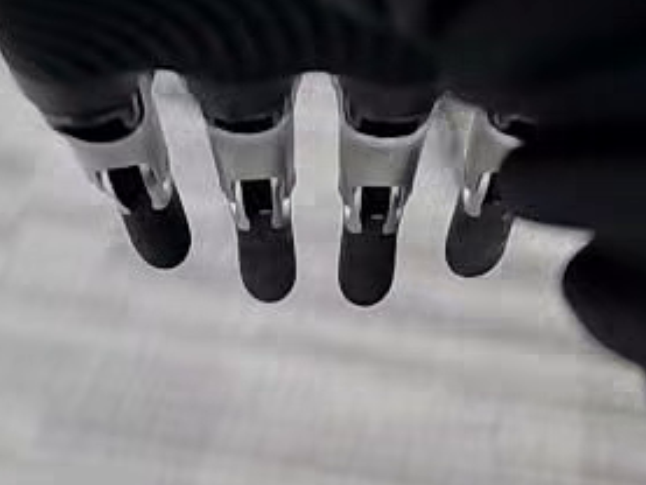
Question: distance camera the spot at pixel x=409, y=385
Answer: Roughly 24.3 in.

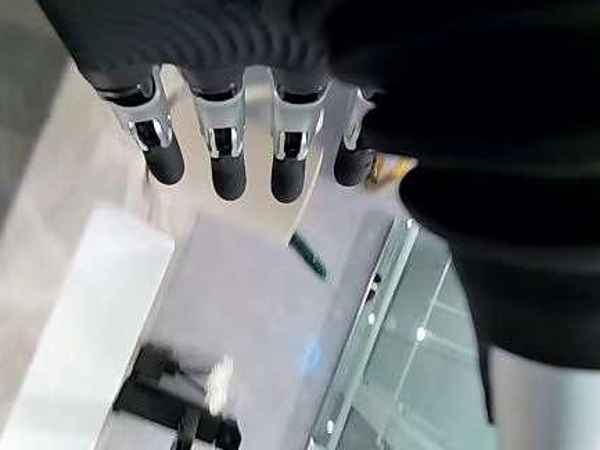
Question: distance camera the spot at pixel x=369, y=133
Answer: Roughly 2.8 in.

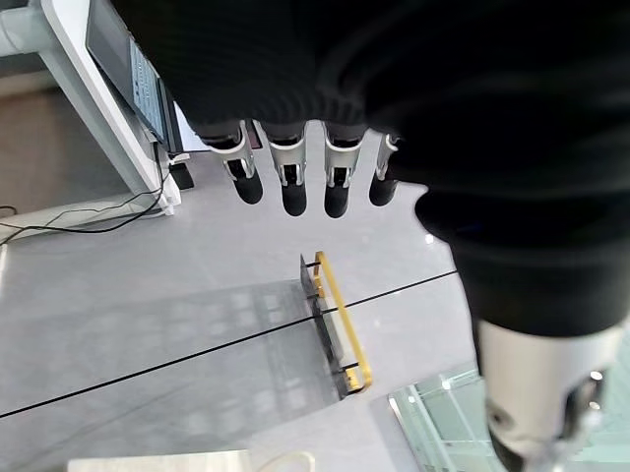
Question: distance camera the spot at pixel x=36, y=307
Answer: Roughly 23.9 in.

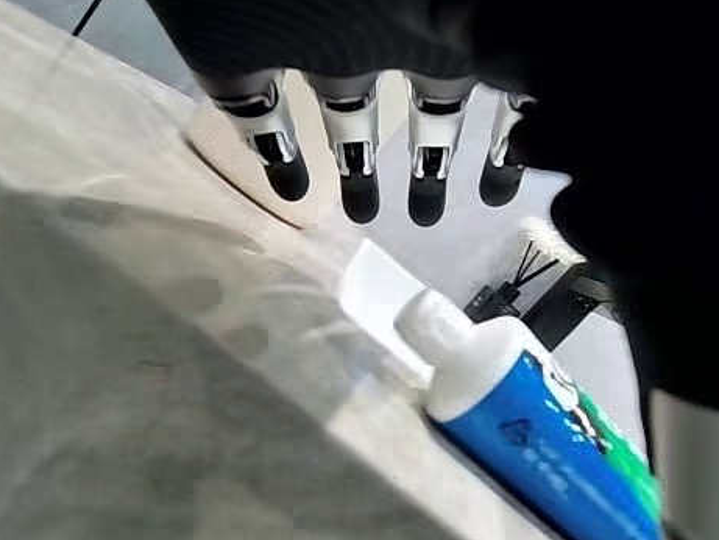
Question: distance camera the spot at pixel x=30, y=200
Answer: Roughly 4.2 in.

